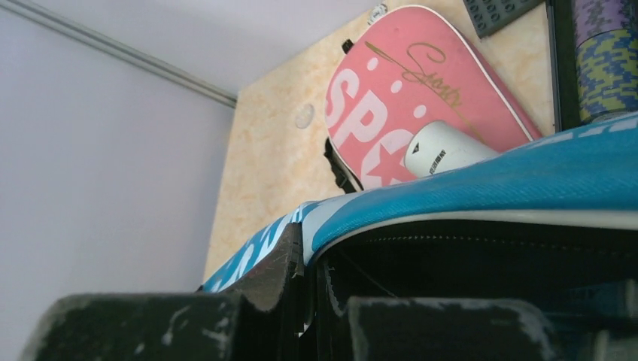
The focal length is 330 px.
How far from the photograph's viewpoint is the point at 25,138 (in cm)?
65.7

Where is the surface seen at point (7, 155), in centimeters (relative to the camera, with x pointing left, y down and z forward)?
(61.7, -5.4, 63.6)

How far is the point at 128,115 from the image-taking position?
789mm

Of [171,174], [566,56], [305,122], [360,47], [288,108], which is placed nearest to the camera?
[566,56]

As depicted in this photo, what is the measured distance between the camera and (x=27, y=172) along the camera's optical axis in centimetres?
65.3

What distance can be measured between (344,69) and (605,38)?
0.36 metres

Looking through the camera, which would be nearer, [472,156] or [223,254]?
[472,156]

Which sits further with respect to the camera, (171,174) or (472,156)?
(171,174)

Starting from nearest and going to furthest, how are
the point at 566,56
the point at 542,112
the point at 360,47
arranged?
the point at 566,56
the point at 542,112
the point at 360,47

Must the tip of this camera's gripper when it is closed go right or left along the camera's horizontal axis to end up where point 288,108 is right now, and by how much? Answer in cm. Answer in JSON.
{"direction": "left", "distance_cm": 6.3}

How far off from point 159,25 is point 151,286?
1.973 feet

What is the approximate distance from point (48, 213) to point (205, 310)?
0.84m

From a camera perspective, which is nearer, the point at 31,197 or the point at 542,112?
the point at 542,112

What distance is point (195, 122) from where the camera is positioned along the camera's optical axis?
0.90 m

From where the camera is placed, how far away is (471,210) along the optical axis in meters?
0.10

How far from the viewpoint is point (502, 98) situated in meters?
0.35

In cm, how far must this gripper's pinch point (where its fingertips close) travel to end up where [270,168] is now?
56.6

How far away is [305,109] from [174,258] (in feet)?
1.68

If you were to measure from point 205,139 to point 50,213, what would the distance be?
0.39 metres

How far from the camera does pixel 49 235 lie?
2.184 feet

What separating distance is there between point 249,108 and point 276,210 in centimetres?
33.9

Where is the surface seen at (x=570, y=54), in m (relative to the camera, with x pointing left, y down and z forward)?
(-0.218, -0.111, 0.279)

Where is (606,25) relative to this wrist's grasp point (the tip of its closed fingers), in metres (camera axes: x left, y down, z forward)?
(-0.231, -0.144, 0.106)

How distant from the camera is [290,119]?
2.266 ft

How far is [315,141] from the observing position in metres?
0.61

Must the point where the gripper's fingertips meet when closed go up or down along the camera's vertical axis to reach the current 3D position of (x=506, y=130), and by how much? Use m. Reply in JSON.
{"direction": "up", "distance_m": 0.075}

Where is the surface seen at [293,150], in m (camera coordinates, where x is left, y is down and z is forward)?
(0.053, -0.064, 0.655)
